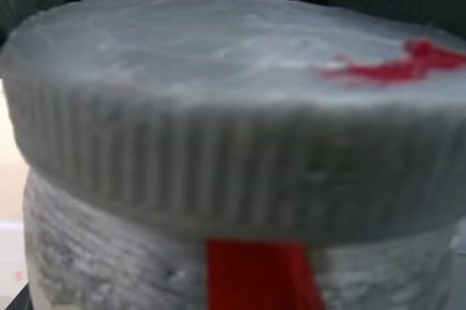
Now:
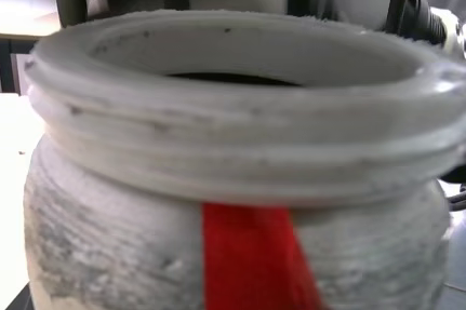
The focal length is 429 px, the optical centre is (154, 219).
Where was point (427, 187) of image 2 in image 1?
moved
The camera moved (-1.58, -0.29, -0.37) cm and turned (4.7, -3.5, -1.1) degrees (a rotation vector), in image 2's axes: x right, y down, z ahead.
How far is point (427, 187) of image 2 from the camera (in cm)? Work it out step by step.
Same point in image 1: it moved, so can't triangulate
Estimated depth ≈ 5.9 cm
